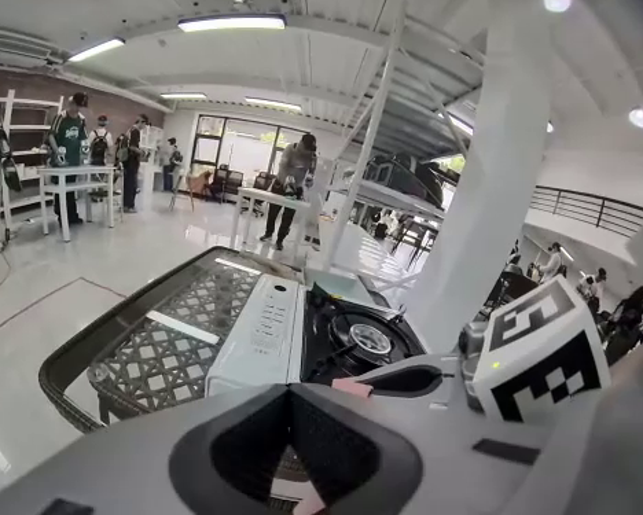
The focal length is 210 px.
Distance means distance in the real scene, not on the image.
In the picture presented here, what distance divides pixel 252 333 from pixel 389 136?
157.1 centimetres

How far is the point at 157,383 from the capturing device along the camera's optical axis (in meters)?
0.188

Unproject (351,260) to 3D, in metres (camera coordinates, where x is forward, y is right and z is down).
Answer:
(1.217, 0.173, 0.015)

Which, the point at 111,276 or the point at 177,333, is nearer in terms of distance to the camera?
the point at 177,333

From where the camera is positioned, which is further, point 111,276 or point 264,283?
point 111,276

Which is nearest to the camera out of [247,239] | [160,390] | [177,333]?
[160,390]

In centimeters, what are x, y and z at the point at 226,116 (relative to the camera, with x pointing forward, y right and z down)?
(422.0, -217.0, -353.1)

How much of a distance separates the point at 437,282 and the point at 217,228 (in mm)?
3097

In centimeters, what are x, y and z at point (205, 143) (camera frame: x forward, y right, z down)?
(434.6, -276.4, -294.0)

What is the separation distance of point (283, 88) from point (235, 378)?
4.651 metres

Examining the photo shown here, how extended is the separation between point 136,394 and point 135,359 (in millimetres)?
64

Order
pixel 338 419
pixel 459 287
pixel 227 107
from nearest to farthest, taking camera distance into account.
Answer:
pixel 338 419 → pixel 459 287 → pixel 227 107

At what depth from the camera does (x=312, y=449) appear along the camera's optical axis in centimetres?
7.1

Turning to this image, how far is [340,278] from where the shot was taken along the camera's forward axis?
26.30 inches

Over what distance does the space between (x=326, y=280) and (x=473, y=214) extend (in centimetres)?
63.5

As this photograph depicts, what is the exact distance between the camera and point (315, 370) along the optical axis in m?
0.207

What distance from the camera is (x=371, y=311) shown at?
398 mm

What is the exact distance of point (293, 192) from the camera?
8.757 feet

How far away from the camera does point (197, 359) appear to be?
0.836 ft

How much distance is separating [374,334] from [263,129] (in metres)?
5.472

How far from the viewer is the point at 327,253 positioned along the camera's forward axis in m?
0.998

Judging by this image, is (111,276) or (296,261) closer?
(111,276)

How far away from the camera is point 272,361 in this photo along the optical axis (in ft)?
0.650
